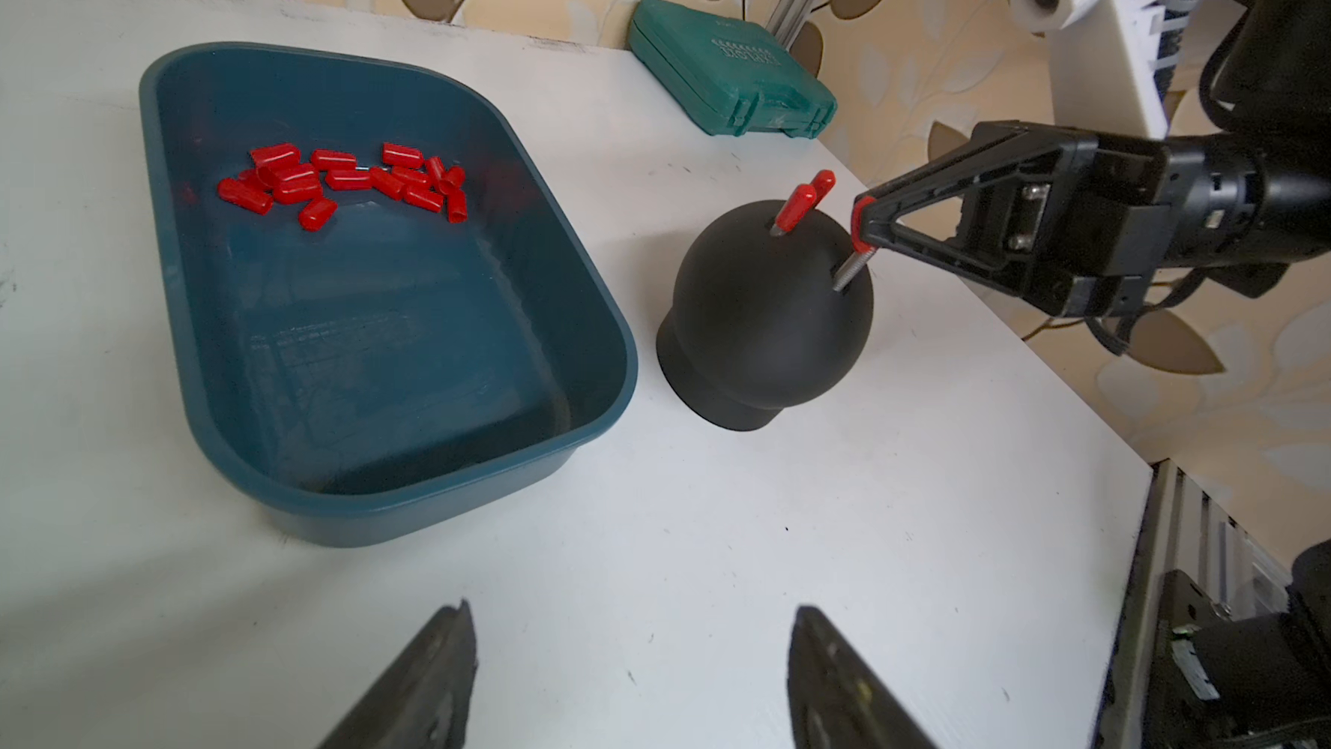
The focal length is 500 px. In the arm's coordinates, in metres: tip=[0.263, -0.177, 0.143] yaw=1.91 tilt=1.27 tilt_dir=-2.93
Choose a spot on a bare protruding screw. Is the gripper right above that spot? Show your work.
Bare protruding screw: pixel (846, 273)
Going straight down, the gripper lands at: (490, 747)
Gap right in the image ≈ 0.133 m
Gap up in the image ≈ 0.188 m
Image right, in the arm's axes = (cos(yaw), sin(yaw)) = (cos(1.91), sin(1.91)) = (-0.333, 0.943)
Image up, in the arm's axes = (-sin(yaw), cos(yaw)) = (-0.943, -0.333)
Move = gap right * image right + gap up * image up = 0.133 * (-0.333, 0.943) + 0.188 * (-0.943, -0.333) = (-0.222, 0.063) m
Target = tip + move = (0.263, -0.177) + (-0.222, 0.063) = (0.041, -0.114) m
Distance to move = sqrt((-0.222)^2 + 0.063^2) = 0.231 m
Lined up (within 0.02 m)? 0.231 >= 0.02, so no
